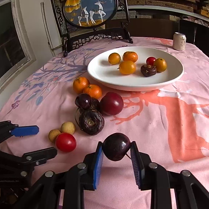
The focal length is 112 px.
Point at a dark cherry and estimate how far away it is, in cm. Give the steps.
Position in the image: (117, 147)
Opposite edges: (106, 137), (125, 154)
Size in the image = √((125 - 106)² + (154 - 137)²) = 25 px
True size ≈ 2.6 cm
Distance from the camera = focal length × true size / size in the image = 112 × 2.6 / 25 = 11.6 cm
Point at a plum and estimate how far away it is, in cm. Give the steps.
Position in the image: (112, 103)
Opposite edges: (106, 114), (117, 93)
Size in the image = √((117 - 106)² + (114 - 93)²) = 24 px
True size ≈ 3.9 cm
Distance from the camera = focal length × true size / size in the image = 112 × 3.9 / 24 = 18.2 cm
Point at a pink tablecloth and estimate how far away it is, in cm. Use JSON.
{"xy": [182, 125], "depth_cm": 16.3}
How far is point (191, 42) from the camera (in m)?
1.907
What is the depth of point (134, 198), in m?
0.102
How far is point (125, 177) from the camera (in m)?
0.122
